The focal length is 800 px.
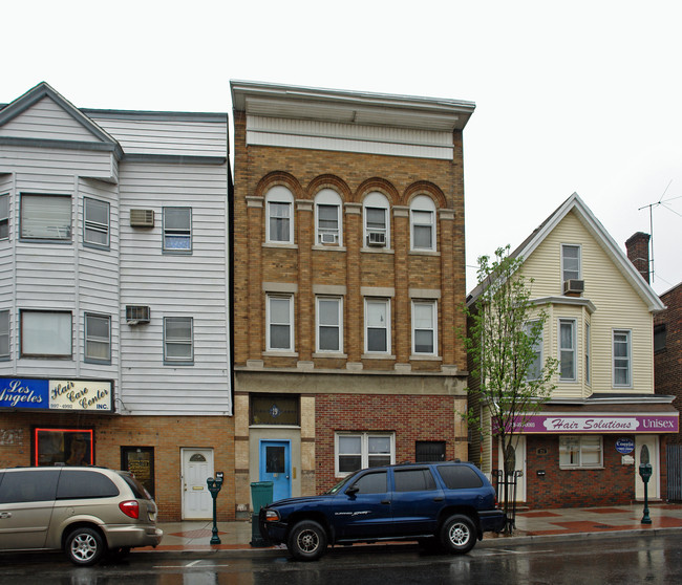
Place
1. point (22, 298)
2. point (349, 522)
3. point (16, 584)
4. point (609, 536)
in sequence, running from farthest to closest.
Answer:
1. point (22, 298)
2. point (609, 536)
3. point (349, 522)
4. point (16, 584)

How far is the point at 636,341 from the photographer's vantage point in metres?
25.1

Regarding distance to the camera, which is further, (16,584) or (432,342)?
(432,342)

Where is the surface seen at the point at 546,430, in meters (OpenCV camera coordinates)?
(5.81, 3.91, 22.69)

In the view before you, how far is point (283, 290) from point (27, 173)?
747 centimetres

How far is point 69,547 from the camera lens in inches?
531

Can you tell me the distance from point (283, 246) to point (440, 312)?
16.4 ft

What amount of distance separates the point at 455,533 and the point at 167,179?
13.0m

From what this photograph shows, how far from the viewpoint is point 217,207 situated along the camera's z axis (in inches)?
886

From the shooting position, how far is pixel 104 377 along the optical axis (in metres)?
21.0

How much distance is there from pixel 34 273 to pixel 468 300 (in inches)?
534

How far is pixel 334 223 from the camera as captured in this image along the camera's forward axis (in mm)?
23500

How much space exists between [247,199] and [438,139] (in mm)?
6112

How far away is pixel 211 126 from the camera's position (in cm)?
2277

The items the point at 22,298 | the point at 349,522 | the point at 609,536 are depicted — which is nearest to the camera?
the point at 349,522

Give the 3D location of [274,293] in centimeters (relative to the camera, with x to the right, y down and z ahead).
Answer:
(-189, 1, 2270)

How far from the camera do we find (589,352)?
79.7 ft

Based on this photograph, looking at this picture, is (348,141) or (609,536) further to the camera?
(348,141)

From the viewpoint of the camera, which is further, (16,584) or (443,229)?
(443,229)

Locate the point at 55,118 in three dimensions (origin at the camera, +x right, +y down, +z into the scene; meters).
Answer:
(-7.63, -4.63, 21.38)

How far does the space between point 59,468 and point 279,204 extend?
1119 centimetres

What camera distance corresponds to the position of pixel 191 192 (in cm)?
2253

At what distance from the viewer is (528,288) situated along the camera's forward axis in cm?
2431
